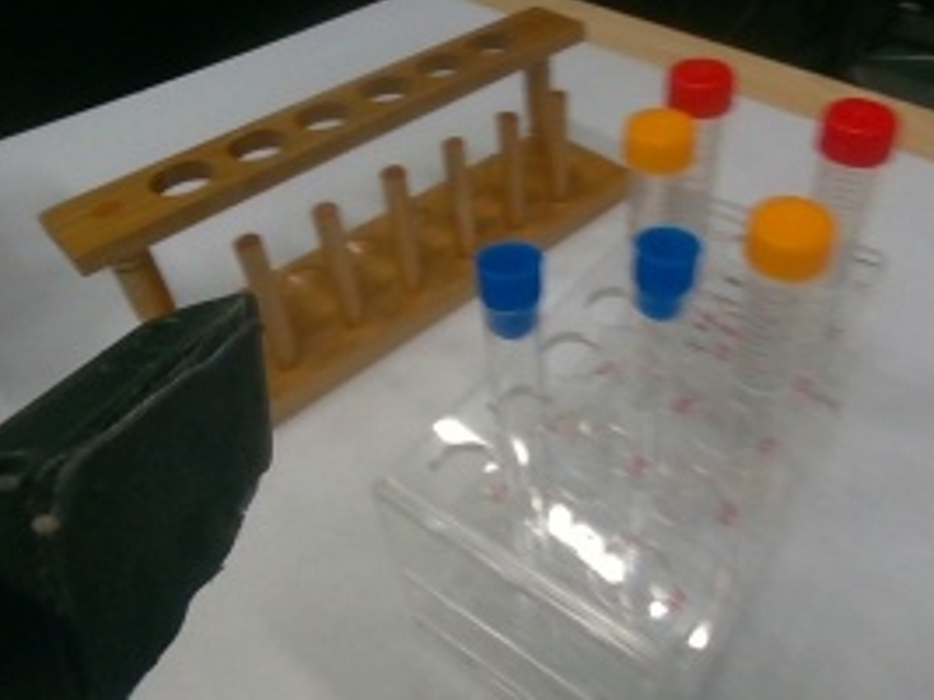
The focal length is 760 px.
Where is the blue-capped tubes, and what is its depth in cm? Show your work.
Pixel: (508, 281)
Opposite edges: (508, 242), (515, 491)
Span in the image = √((515 - 508)² + (491 - 242)²) = 249 px
Physical span ≈ 6.2 cm
Depth = focal length · physical span / span in the image = 760 · 6.2 / 249 = 18.9 cm
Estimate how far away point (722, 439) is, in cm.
19.5
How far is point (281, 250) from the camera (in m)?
0.377
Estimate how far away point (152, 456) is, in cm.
6.5
